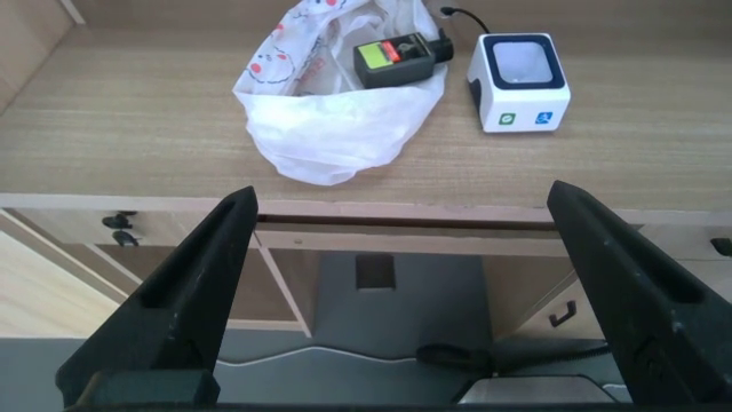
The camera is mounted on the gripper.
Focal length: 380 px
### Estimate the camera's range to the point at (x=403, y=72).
499 mm.

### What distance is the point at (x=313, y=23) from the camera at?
527 mm.

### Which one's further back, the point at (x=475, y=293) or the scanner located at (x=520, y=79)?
The point at (x=475, y=293).

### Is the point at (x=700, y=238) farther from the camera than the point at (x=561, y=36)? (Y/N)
N.

